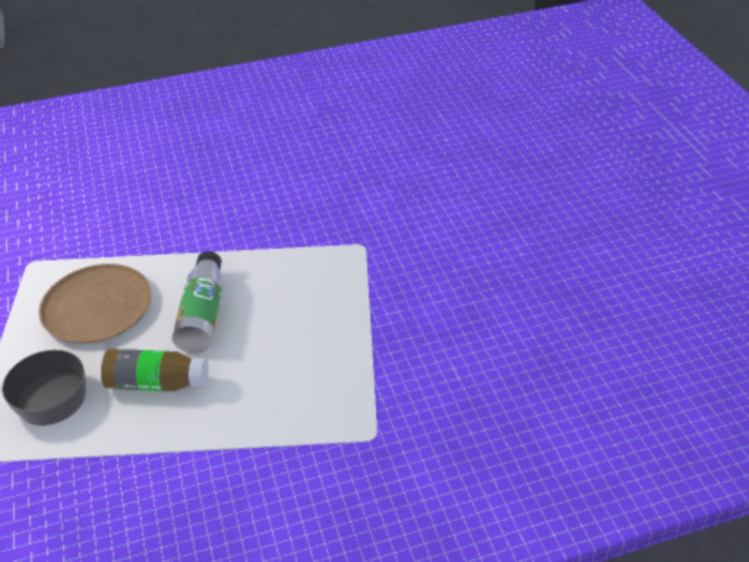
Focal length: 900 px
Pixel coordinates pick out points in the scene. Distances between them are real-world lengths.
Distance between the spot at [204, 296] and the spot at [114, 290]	5.4 inches
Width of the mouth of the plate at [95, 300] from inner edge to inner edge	4.9 inches
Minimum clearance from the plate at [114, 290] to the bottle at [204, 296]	1.6 inches
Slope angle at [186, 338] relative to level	90°
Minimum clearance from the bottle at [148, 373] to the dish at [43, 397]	0.7 inches
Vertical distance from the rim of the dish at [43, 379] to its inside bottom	1.2 inches
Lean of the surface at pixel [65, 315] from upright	90°
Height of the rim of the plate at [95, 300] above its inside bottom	0.4 inches
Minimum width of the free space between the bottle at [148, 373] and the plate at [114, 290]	1.4 inches
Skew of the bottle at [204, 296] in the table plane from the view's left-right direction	89°
